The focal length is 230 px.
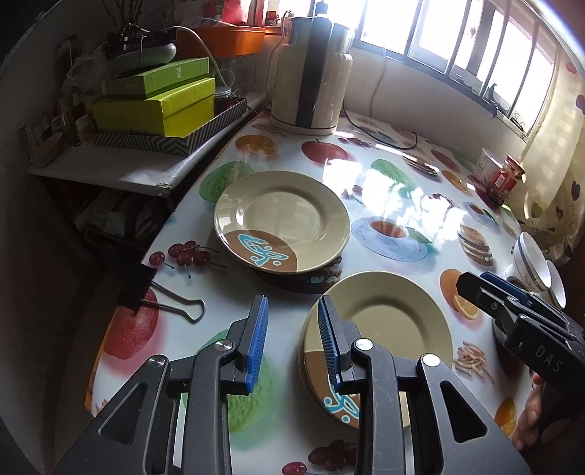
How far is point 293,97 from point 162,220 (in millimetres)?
416

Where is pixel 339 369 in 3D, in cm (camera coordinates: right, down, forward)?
(1.7, 4.3, 6.7)

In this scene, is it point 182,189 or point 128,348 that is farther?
point 182,189

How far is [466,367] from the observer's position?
0.166m

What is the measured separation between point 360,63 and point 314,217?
530 millimetres

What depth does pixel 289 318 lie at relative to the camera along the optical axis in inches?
7.49

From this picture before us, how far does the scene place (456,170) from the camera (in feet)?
1.468

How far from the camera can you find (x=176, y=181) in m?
0.291

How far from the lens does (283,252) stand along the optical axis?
21.6 centimetres

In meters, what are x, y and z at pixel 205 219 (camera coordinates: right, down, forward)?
(-0.097, -0.029, 0.243)

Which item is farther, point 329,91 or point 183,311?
point 329,91

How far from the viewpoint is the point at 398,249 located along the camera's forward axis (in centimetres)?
25.2

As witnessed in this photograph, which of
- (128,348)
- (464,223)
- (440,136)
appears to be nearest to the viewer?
(128,348)

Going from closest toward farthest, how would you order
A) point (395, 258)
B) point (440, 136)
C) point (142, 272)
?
point (142, 272)
point (395, 258)
point (440, 136)

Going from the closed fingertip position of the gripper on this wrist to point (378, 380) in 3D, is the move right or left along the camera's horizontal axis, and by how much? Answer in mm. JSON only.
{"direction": "right", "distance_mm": 27}

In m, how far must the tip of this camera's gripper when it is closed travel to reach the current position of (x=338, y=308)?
0.072

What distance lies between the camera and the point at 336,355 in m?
0.072

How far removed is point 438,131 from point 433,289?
578 mm

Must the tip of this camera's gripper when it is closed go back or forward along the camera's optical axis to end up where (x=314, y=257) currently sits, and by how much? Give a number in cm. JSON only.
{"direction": "forward", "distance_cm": 8.2}

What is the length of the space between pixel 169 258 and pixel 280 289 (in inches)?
4.70

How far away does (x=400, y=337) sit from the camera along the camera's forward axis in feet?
0.602

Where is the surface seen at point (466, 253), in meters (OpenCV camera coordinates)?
(0.270, 0.012, 0.269)

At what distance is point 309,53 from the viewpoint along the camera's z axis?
264mm

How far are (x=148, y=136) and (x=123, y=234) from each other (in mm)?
327

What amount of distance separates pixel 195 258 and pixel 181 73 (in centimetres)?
33.0

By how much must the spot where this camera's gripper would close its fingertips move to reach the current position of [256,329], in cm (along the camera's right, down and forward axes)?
(-1.4, 0.1, -4.2)
